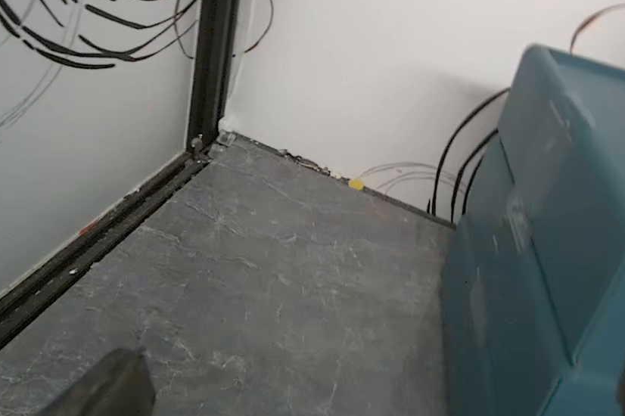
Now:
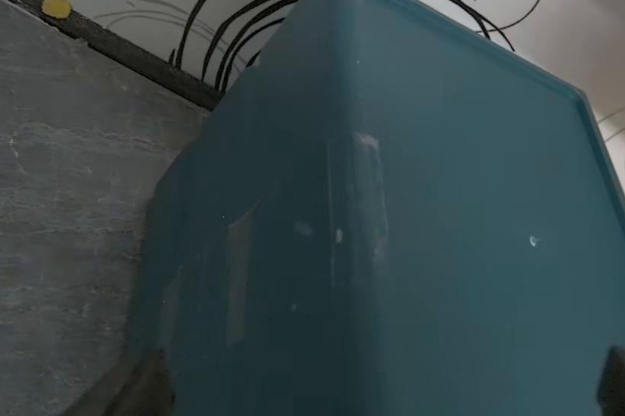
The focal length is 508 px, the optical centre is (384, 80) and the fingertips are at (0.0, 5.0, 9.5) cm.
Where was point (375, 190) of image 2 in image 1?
[582, 107]
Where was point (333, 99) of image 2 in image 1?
[547, 87]
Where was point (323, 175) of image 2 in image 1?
[553, 118]
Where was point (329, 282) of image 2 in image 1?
[571, 148]
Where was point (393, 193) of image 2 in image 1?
[594, 113]
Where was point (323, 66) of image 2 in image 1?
[537, 85]
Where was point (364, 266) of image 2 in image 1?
[586, 131]
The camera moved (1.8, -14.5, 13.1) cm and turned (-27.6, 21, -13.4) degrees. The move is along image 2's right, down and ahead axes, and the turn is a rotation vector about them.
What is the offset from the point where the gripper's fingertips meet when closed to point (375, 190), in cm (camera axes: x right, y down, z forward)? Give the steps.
In image 1: (582, 107)
Lens distortion: small
Without the rotation = (582, 107) rotated by (27.6, -21, 13.4) degrees = (410, -120)
Parallax in y = -120 − 190 = -310 px
Pixels from centre = -120 − 80 = -200 px
Depth = (focal length × move down − pixels from centre × move ahead) ÷ parallax = (508 × (-14.5) − (-200) × 13.1) ÷ (-310) = (-7366 − (-2620)) ÷ (-310) = -4746 ÷ (-310) = 15.3 cm
Right of the camera ≈ -0.3 cm
Down from the camera ≈ 3.1 cm
Offset = (right, down, depth) − fingertips = (-0.3, 3.1, 15.3) − (0.0, 5.0, 9.5) = (-0.3, -1.9, 5.8) cm
Is that point where the fingertips would close? no
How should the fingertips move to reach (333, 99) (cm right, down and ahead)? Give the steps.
In image 1: (547, 87)
Lens distortion: small
Without the rotation = (547, 87) rotated by (27.6, -21, 13.4) degrees = (384, -152)
Parallax in y = -152 − 99 = -251 px
Pixels from centre = -152 − 80 = -232 px
Depth = (focal length × move down − pixels from centre × move ahead) ÷ parallax = (508 × (-14.5) − (-232) × 13.1) ÷ (-251) = (-7366 − (-3039.2)) ÷ (-251) = -4326.8 ÷ (-251) = 17.2 cm
Right of the camera = (x − centre x) × depth ÷ focal length = (333 − 384) × 17.2 ÷ 508 = -1.7 cm
Down from the camera = (y − centre y) × depth ÷ focal length = (99 − 80) × 17.2 ÷ 508 = 0.6 cm
Offset = (right, down, depth) − fingertips = (-1.7, 0.6, 17.2) − (0.0, 5.0, 9.5) = (-1.7, -4.4, 7.7) cm
Is that point where the fingertips would close? no
